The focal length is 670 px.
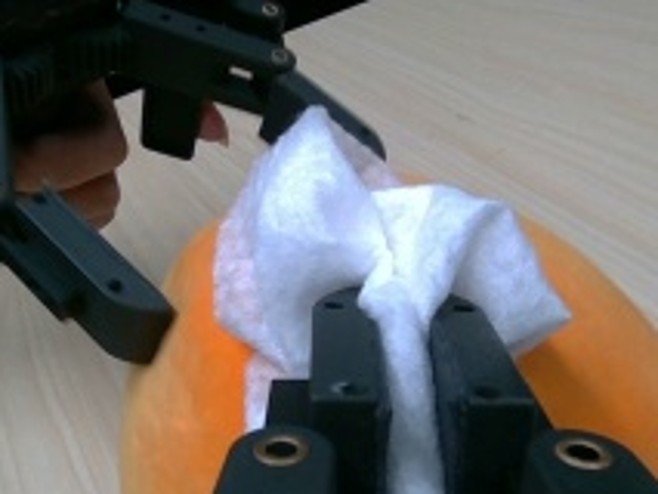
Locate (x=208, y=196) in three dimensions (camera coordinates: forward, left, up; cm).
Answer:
(38.0, 6.8, 2.8)

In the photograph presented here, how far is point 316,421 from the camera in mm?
73

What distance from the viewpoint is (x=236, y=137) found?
433 millimetres

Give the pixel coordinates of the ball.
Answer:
[628, 372]

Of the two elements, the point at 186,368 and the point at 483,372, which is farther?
the point at 186,368

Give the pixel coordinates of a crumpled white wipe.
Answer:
(335,214)

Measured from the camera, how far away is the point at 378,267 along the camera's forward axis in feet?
0.313

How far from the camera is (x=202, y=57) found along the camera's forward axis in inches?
7.66

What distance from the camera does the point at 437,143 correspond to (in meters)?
0.380

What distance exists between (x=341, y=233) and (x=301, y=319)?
0.015 meters

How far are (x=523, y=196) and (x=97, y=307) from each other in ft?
0.786

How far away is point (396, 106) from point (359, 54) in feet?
0.314

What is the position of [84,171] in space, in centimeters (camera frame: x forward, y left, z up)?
(20.8, 7.5, 2.3)

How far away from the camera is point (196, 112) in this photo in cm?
21.0

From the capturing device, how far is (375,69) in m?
0.478

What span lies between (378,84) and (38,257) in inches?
13.54

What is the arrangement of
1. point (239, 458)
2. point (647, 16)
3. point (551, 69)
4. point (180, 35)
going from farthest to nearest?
point (647, 16), point (551, 69), point (180, 35), point (239, 458)

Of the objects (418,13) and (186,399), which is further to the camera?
(418,13)

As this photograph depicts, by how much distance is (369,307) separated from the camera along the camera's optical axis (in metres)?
0.093
